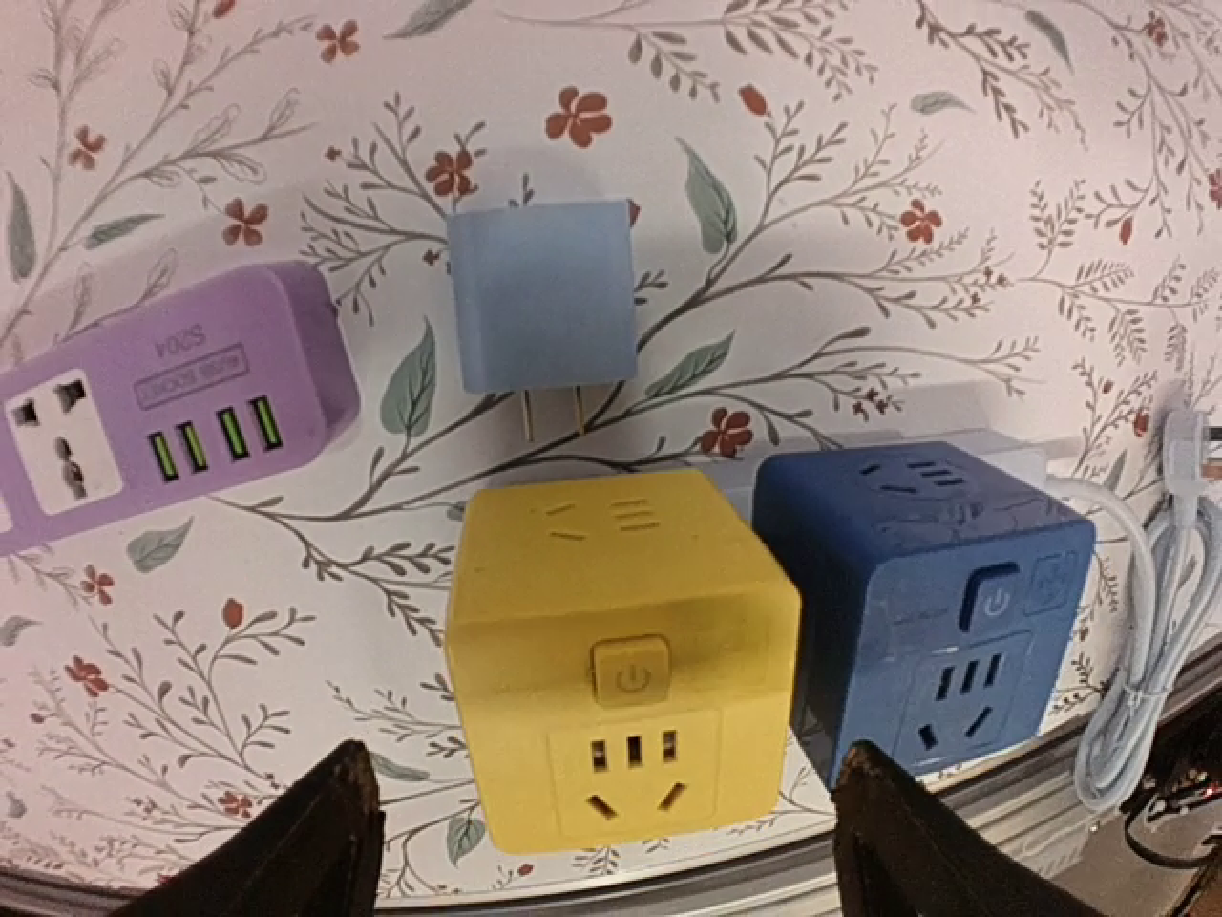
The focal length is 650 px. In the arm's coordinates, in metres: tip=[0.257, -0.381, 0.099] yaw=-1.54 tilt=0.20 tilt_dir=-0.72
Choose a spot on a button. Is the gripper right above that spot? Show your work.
Button: at (631, 667)
Spot straight below the gripper: (597, 735)
Gap right in the picture: about 0.005 m
Gap up in the picture: about 0.016 m
Picture right, in the arm's axes = (cos(yaw), sin(yaw)) = (cos(-1.54), sin(-1.54)) = (0.031, -1.000)
Picture up, in the arm's axes = (-sin(yaw), cos(yaw)) = (1.000, 0.031)
Move = gap right * picture right + gap up * picture up = 0.005 * (0.031, -1.000) + 0.016 * (1.000, 0.031) = (0.016, -0.005) m
Goal = tip + move = (0.257, -0.381) + (0.016, -0.005) = (0.273, -0.386) m
Distance to move = sqrt(0.016^2 + (-0.005)^2) = 0.017 m
Lined up (within 0.02 m)? 0.017 < 0.02, so yes
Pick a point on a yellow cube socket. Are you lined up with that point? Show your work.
Yellow cube socket: at (621, 631)
Spot straight below the gripper: (597, 735)
Gap right in the picture: about 0.004 m
Gap up in the picture: about 0.021 m
Picture right, in the arm's axes = (cos(yaw), sin(yaw)) = (cos(-1.54), sin(-1.54)) = (0.031, -1.000)
Picture up, in the arm's axes = (-sin(yaw), cos(yaw)) = (1.000, 0.031)
Move = gap right * picture right + gap up * picture up = 0.004 * (0.031, -1.000) + 0.021 * (1.000, 0.031) = (0.021, -0.003) m
Goal = tip + move = (0.257, -0.381) + (0.021, -0.003) = (0.278, -0.384) m
Distance to move = sqrt(0.021^2 + (-0.003)^2) = 0.021 m
Lined up (within 0.02 m)? 0.021 >= 0.02, so no
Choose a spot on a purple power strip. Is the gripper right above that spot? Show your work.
Purple power strip: at (218, 386)
Spot straight below the gripper: (597, 735)
Gap right in the picture: about -0.081 m
Gap up in the picture: about 0.053 m
Picture right, in the arm's axes = (cos(yaw), sin(yaw)) = (cos(-1.54), sin(-1.54)) = (0.031, -1.000)
Picture up, in the arm's axes = (-sin(yaw), cos(yaw)) = (1.000, 0.031)
Move = gap right * picture right + gap up * picture up = -0.081 * (0.031, -1.000) + 0.053 * (1.000, 0.031) = (0.050, 0.083) m
Goal = tip + move = (0.257, -0.381) + (0.050, 0.083) = (0.307, -0.298) m
Distance to move = sqrt(0.050^2 + 0.083^2) = 0.097 m
Lined up (within 0.02 m)? 0.097 >= 0.02, so no
